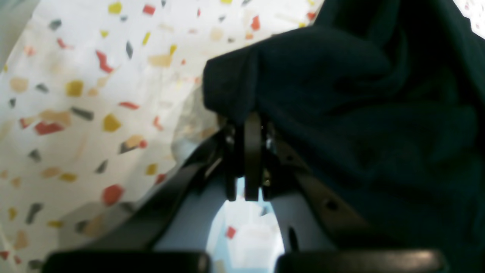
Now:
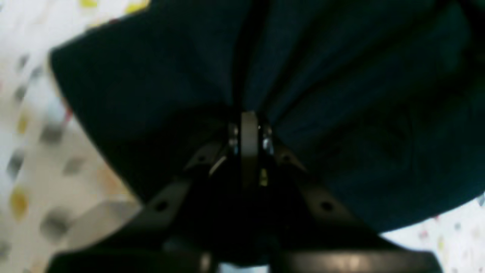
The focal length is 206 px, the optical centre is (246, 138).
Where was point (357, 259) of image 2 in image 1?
on the gripper
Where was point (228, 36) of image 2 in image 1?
[330, 180]
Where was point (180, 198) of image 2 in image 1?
on the gripper
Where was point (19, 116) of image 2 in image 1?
hidden
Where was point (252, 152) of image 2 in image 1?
moved
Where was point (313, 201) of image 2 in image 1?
on the gripper
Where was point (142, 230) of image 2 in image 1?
on the gripper
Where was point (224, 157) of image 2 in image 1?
on the gripper
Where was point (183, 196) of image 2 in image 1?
on the gripper
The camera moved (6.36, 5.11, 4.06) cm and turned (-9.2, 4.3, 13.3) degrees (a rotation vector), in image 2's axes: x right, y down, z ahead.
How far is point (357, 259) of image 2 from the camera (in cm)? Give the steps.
In image 1: it moves with the camera, so can't triangulate
Depth by eye ≈ 3.8 cm
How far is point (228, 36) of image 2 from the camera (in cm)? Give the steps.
In image 1: (330, 180)
Lens distortion: small
With the camera's turn undone = (330, 180) rotated by (9.2, -4.3, -13.3) degrees = (315, 128)
Shift in y = 128 − 36 = 92 px
Pixels from centre = 128 − 138 = -10 px
Depth = (focal length × move down − pixels from centre × move ahead) ÷ shift = (206 × 5.11 − (-10) × 4.06) ÷ 92 = (1052.66 − (-40.6)) ÷ 92 = 1093.26 ÷ 92 = 11.9 cm
